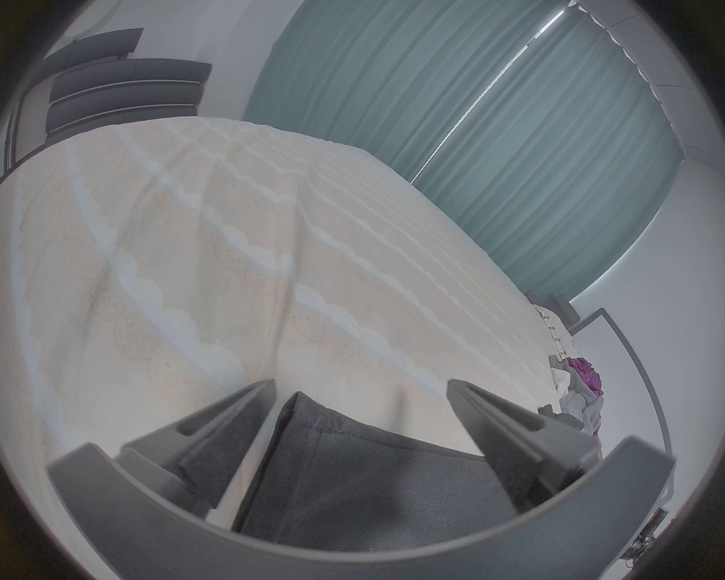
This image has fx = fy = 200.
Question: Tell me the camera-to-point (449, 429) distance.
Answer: around 0.125 m

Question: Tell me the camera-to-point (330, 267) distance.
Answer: around 0.163 m

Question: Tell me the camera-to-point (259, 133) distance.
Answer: around 0.300 m

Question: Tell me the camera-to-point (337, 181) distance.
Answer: around 0.317 m

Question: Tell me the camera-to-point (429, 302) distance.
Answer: around 0.223 m

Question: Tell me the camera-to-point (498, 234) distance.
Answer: around 1.215 m

